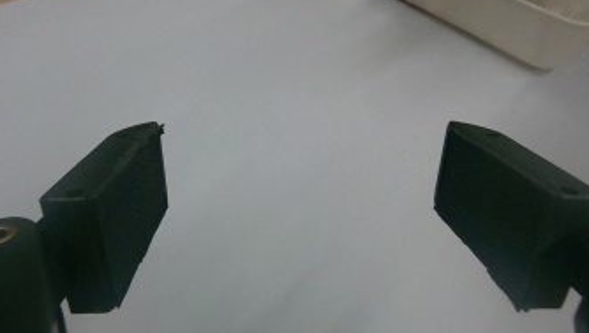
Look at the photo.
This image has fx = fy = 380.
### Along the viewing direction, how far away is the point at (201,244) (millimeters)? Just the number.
204

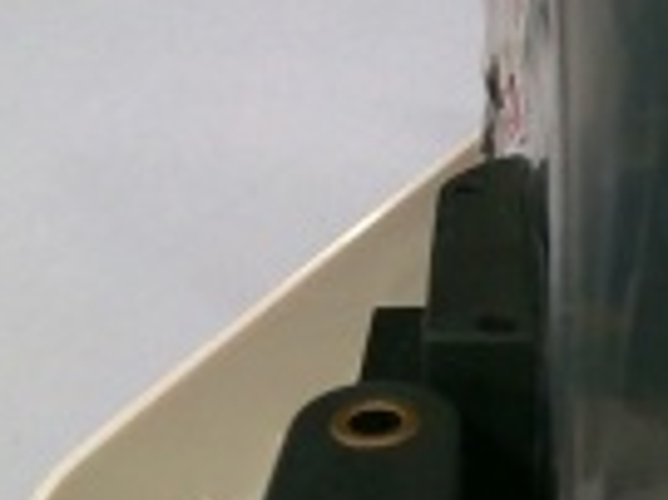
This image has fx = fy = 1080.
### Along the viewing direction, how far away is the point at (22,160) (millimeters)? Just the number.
371

